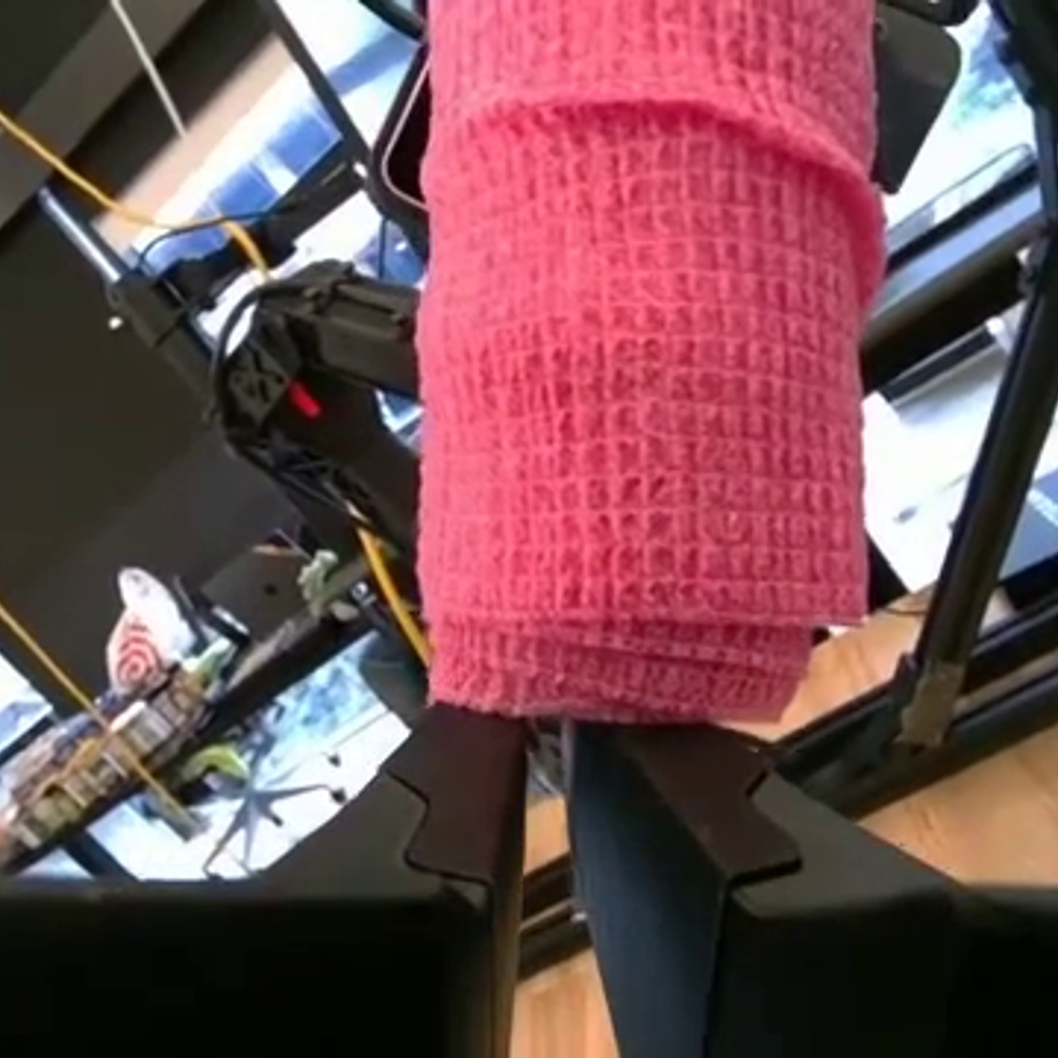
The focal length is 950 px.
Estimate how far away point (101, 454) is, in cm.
352.5
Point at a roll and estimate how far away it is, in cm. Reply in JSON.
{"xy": [645, 351], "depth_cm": 9.4}
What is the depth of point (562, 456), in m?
0.095
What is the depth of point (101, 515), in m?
3.593
